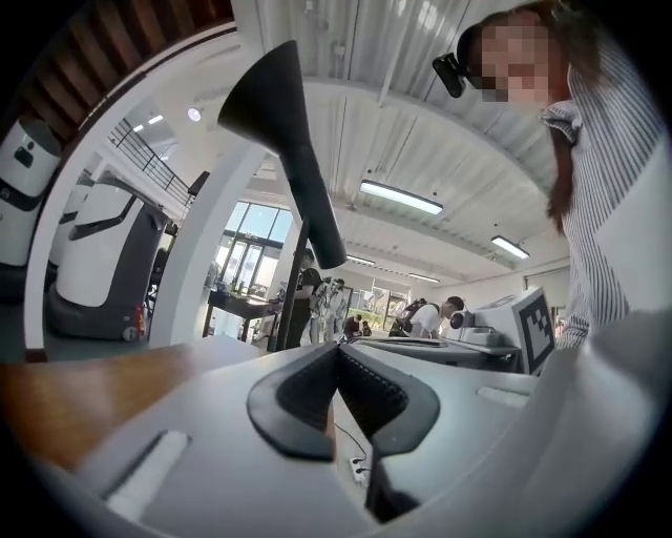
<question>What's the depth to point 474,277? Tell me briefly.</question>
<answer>Approximately 13.9 feet.</answer>
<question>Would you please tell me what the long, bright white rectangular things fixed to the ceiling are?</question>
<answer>They are ceiling light fixtures.</answer>
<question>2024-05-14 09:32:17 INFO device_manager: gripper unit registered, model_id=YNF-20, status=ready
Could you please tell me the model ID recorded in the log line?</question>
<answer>The model ID is YNF-20.</answer>
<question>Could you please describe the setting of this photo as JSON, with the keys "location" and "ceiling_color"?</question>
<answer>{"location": "indoors", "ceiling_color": "white"}</answer>
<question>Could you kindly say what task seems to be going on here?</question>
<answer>A gripper seems to be holding or positioned near a black object with a flared, cone-shaped end, while a person stands close by.</answer>
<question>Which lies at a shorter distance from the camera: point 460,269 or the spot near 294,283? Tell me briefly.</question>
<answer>The spot near 294,283 is closest.</answer>
